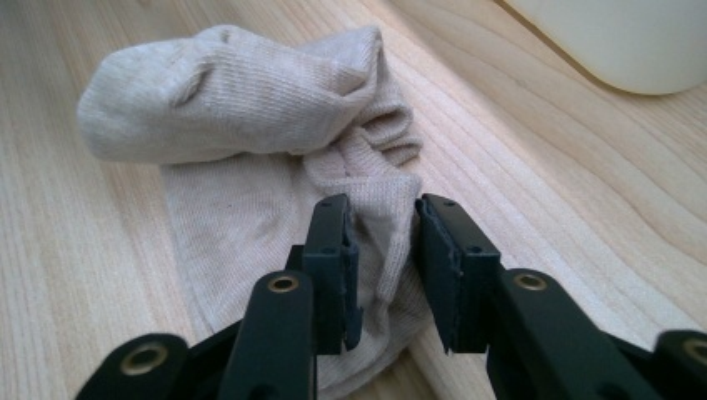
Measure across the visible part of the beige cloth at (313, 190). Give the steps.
True span ≈ 8.7 cm
Edge pixels: (176, 245), (418, 149)
Span in the image = √((418 - 176)² + (245 - 149)²) = 260 px
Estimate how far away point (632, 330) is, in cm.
10.1
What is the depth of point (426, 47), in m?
0.151
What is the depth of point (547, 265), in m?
0.110
